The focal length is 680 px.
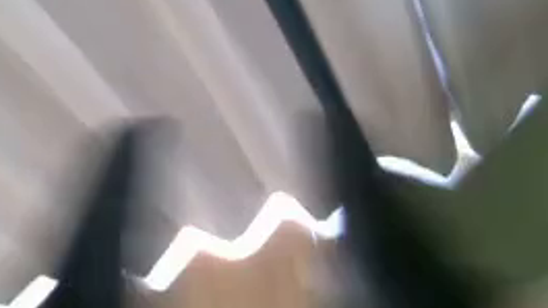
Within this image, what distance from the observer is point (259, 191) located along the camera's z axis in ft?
3.416

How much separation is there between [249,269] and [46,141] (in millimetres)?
444

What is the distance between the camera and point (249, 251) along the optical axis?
116.2 centimetres

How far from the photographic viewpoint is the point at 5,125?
836 millimetres

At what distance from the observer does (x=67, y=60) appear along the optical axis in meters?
0.763

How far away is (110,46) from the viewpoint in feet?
2.510

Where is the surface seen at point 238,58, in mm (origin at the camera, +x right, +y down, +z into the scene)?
(-45, -117, 831)

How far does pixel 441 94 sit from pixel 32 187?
1.908 feet

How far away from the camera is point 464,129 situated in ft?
3.338

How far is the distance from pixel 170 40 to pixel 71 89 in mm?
135

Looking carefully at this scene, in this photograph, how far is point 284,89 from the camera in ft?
2.904

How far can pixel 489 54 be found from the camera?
905 millimetres

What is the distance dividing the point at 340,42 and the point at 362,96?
0.349 ft

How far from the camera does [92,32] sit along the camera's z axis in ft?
2.443

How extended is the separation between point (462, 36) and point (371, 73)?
0.380ft

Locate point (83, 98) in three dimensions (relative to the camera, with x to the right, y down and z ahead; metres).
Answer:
(-0.234, -0.069, 0.809)

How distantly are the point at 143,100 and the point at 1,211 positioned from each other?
0.995ft

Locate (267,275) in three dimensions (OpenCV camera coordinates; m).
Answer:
(-0.013, 0.204, 1.140)
